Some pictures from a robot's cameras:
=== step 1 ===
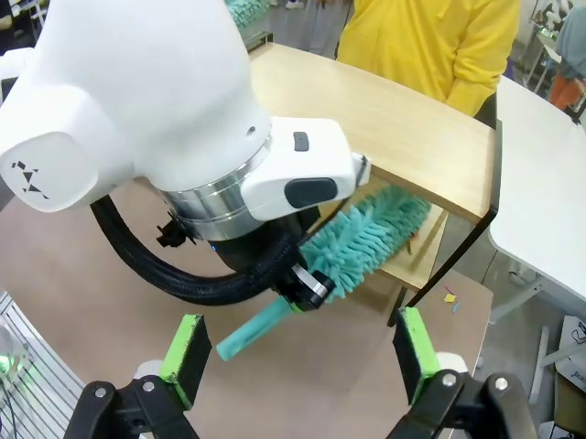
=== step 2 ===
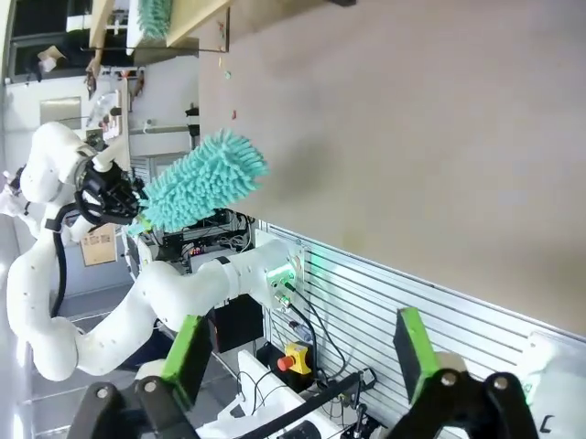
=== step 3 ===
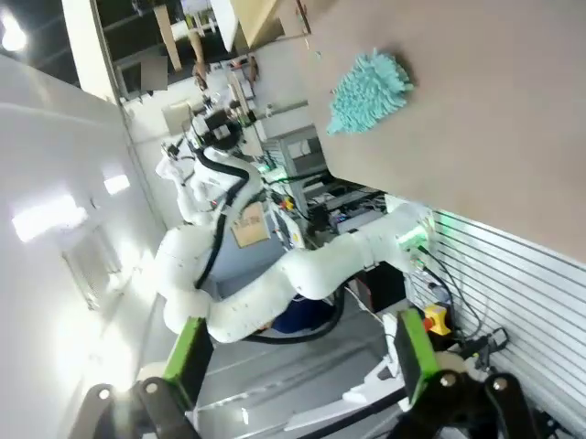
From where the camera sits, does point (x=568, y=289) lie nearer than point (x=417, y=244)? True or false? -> True
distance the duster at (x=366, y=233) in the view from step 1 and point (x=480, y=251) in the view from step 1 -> 160.5 cm
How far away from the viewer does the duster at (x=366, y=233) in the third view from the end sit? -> 42.0 cm
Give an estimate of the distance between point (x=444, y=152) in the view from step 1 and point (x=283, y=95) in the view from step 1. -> 21.7 cm
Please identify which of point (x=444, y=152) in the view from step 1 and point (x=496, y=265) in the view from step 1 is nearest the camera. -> Point (x=444, y=152) in the view from step 1
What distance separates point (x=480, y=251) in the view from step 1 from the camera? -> 168.6 cm
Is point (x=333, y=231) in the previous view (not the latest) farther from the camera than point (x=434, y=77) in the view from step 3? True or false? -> True
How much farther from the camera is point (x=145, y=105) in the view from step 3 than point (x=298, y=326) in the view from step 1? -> 408.8 cm
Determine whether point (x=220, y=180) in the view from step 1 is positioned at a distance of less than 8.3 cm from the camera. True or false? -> False
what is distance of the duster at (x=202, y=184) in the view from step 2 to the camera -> 48.6 cm
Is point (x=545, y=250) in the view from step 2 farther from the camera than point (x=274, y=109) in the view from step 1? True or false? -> False
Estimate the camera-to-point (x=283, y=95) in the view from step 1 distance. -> 40.7 cm
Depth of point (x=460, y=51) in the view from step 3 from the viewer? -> 34.6 cm
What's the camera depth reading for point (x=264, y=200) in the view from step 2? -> 72.5 cm
